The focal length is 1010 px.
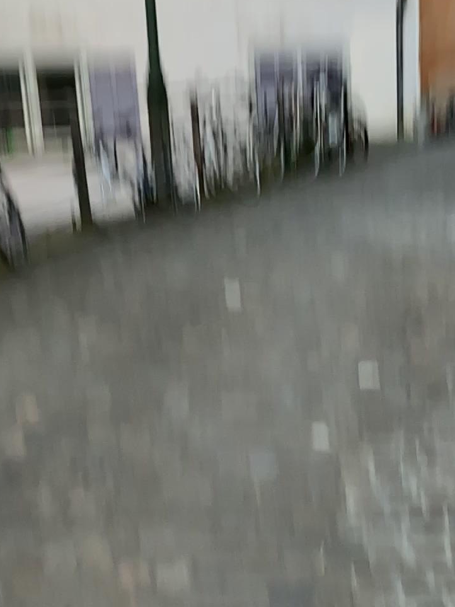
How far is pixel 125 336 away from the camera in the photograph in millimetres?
4695

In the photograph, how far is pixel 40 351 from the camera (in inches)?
178

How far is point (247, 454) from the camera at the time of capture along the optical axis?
10.9 ft

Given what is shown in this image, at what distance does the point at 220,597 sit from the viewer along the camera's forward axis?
2.45 meters

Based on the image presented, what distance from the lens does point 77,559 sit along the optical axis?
266 centimetres

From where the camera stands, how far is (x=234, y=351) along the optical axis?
4.45m

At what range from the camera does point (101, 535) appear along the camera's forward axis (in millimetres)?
2789

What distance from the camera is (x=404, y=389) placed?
153 inches

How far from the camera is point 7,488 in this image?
123 inches
